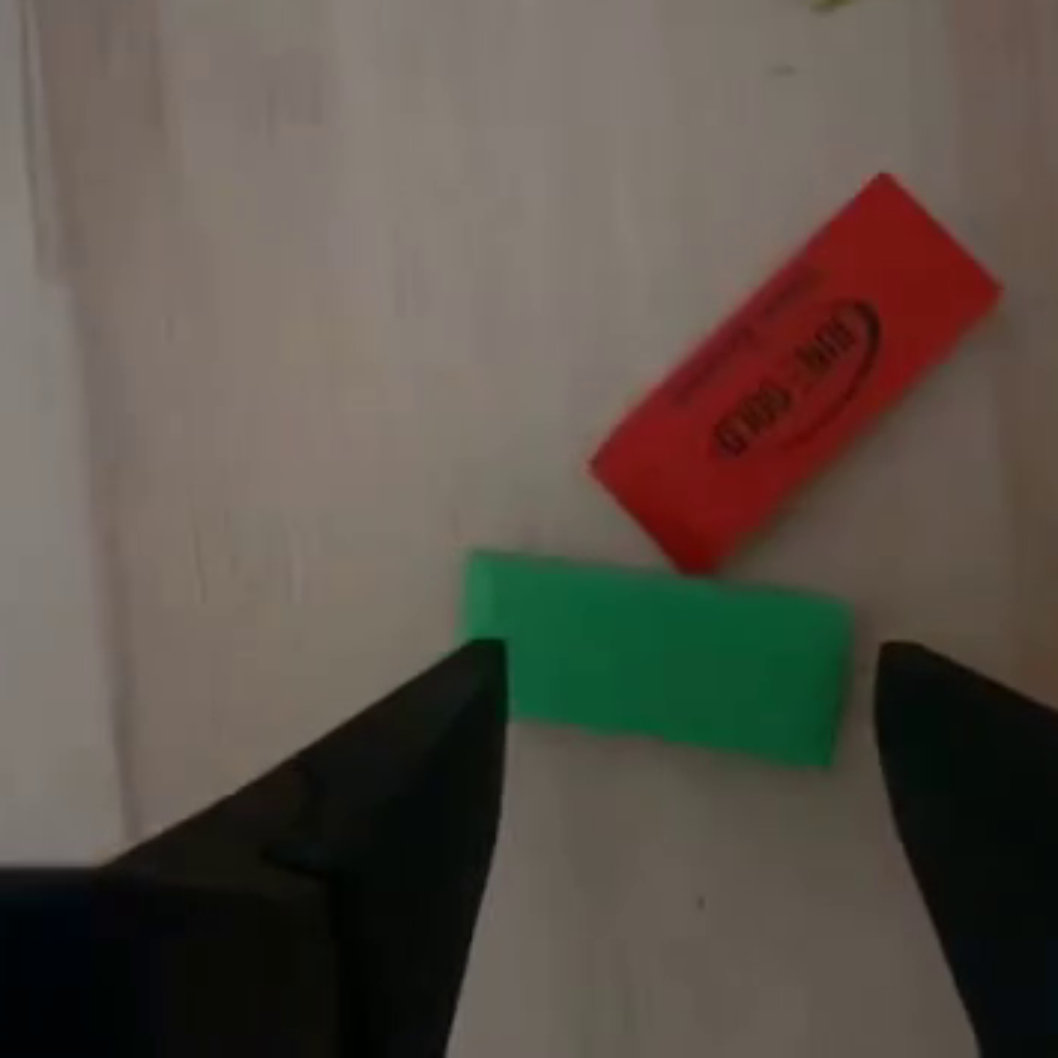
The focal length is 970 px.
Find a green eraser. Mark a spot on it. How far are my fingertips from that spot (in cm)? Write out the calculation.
Where the fingertips would meet: at (712, 698), depth: about 11.0 cm
Green eraser: at (664, 656), depth: about 11.9 cm
Ahead = object depth - fingertip depth = 11.9 - 11.0 = 0.9 cm
Right of the fingertips: about -0.5 cm
Down from the fingertips: about -0.3 cm
Straight-line distance = sqrt(ahead^2 + right^2 + down^2) = sqrt(0.9^2 + (-0.5)^2 + (-0.3)^2) = 1.1 cm
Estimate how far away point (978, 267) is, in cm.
11.3
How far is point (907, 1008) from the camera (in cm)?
12.2
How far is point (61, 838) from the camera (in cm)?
14.6
